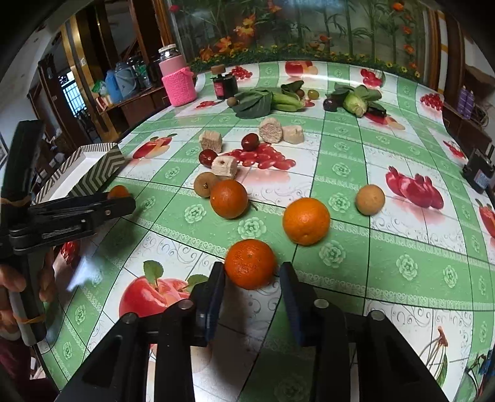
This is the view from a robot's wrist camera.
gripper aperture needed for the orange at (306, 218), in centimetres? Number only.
3.3
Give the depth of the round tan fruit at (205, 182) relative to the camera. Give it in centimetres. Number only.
16.9
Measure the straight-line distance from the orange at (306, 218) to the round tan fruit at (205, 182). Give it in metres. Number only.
0.098
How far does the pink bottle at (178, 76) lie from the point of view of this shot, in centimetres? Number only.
35.9
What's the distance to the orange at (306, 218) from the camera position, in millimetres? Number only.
119
